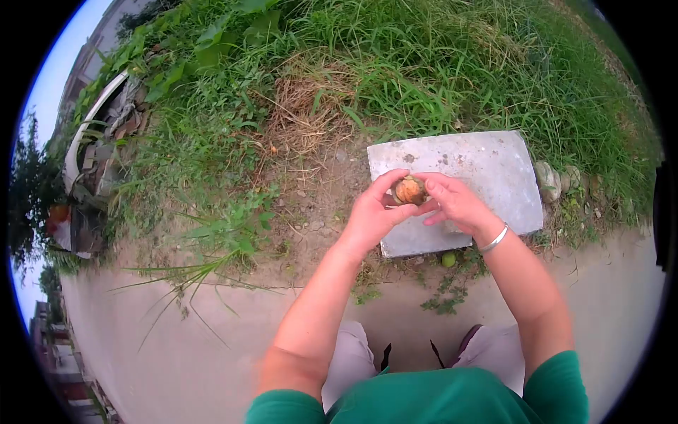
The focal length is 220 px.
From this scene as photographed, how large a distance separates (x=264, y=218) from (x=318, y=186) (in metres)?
0.226

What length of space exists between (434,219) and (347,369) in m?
0.292

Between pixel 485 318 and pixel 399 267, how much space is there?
1.161 ft

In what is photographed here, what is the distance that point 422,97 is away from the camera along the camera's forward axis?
503mm

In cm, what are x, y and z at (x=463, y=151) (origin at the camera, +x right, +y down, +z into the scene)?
(28.4, -14.9, 42.2)

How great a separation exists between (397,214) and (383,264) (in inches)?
15.29

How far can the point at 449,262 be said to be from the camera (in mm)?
566

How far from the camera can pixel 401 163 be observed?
457 mm

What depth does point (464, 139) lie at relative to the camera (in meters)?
0.426

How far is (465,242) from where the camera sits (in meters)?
0.404

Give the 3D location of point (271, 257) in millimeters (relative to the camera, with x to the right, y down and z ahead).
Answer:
(-231, 140, 704)

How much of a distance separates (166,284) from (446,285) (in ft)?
4.131

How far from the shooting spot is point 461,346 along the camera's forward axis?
0.507m

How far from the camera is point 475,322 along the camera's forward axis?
53.2 cm

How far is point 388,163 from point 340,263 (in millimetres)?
279

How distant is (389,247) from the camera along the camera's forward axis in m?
0.444

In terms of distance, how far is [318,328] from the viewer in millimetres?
259

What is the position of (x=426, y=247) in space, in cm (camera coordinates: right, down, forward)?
(18.3, 6.5, 42.5)
